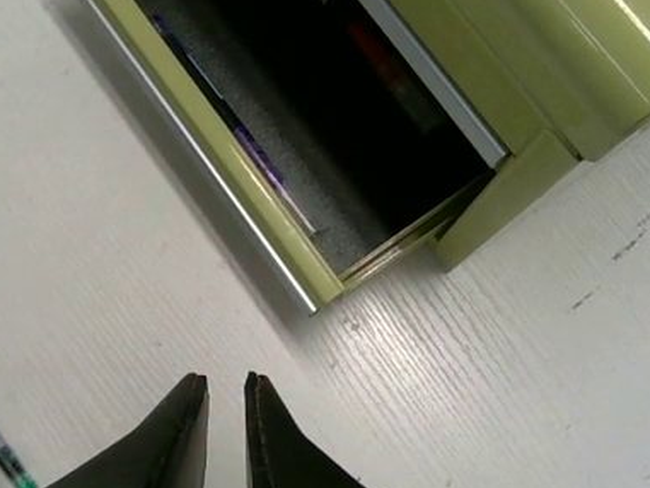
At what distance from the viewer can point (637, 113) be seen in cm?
15.6

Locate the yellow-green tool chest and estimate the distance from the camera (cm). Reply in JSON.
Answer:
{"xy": [596, 0], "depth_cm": 15.6}

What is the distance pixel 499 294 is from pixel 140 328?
18.6 centimetres

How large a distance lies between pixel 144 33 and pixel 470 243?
167 mm

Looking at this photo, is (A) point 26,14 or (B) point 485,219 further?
(A) point 26,14

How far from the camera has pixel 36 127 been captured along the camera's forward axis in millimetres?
366

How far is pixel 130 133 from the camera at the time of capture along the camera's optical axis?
1.198 feet

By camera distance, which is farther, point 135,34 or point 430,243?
point 430,243

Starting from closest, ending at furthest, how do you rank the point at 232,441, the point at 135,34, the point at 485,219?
the point at 485,219, the point at 135,34, the point at 232,441

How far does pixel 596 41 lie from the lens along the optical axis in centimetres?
15.7

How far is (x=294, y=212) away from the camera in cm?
33.1

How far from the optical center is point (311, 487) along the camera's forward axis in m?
0.083

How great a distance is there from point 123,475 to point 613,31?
0.136 m

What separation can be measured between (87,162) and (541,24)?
0.875 feet

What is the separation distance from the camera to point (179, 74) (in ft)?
0.946

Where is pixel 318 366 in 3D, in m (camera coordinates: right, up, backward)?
(-0.004, -0.063, -0.340)

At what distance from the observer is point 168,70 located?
0.945ft

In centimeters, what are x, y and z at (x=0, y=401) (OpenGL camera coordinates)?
(-17.3, -8.3, -33.3)
